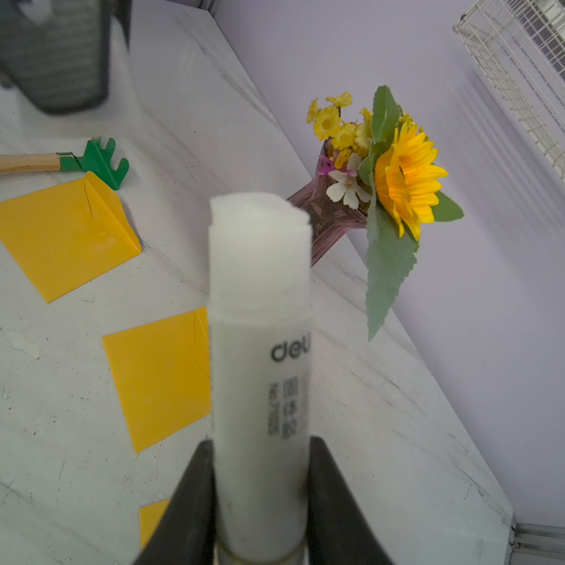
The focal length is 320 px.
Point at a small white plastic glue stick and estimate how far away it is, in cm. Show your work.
Location: (278, 366)
Opposite edges: (211, 379), (309, 379)
Size in pixels = 309 - 211 = 98 px
Physical size: about 2.2 cm
Depth = focal length * physical size / size in pixels = 320 * 2.2 / 98 = 7.2 cm
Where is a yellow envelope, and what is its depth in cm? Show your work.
Location: (67, 236)
Opposite edges: (41, 190), (89, 280)
Size in pixels = sqrt((89 - 41)^2 + (280 - 190)^2) = 102 px
Physical size: about 10.9 cm
Depth = focal length * physical size / size in pixels = 320 * 10.9 / 102 = 34.2 cm
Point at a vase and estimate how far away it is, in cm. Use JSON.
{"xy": [334, 218], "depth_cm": 30.0}
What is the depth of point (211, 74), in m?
0.613
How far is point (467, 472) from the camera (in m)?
0.548
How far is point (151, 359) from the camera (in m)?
0.341
